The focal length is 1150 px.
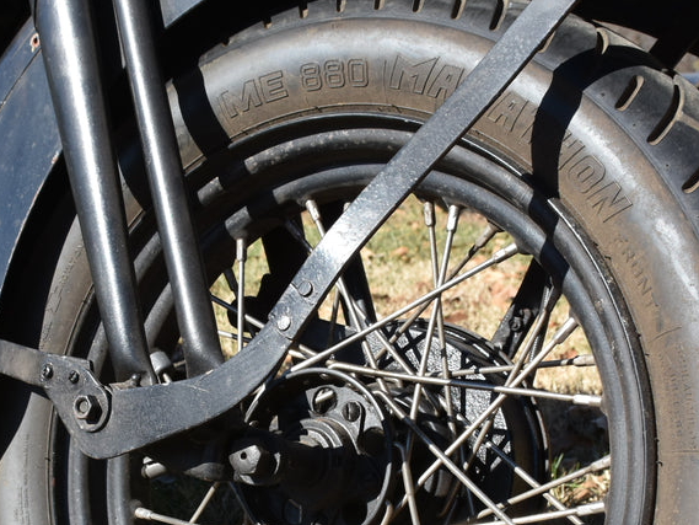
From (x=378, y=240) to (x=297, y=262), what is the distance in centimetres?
353

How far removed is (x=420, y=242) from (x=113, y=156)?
169 inches

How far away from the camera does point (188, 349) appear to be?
148 cm

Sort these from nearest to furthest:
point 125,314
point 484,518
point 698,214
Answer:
1. point 698,214
2. point 125,314
3. point 484,518

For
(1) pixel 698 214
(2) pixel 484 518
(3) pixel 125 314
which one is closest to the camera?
(1) pixel 698 214

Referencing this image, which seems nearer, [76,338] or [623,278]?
[623,278]

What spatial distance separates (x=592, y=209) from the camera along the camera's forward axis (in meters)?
1.37

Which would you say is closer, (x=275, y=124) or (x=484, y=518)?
(x=275, y=124)

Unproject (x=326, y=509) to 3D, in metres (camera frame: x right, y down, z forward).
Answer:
(-0.04, 0.37, 1.72)

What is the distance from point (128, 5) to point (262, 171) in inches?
11.3

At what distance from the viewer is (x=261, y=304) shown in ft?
7.28

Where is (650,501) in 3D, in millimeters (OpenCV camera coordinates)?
(335, 268, 1302)

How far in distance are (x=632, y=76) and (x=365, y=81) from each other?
0.33 m

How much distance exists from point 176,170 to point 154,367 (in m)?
0.26

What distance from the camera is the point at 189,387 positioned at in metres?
1.45

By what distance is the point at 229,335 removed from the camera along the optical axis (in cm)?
323

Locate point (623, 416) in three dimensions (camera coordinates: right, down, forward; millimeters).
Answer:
(313, 178, 1347)

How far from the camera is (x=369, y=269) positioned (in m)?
5.08

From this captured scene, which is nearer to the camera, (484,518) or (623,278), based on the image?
(623,278)

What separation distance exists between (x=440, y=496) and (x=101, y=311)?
2.00 ft

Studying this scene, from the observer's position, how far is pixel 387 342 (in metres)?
1.70

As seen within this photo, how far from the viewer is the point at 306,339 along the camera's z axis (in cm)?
190

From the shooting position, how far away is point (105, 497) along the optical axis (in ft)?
5.86
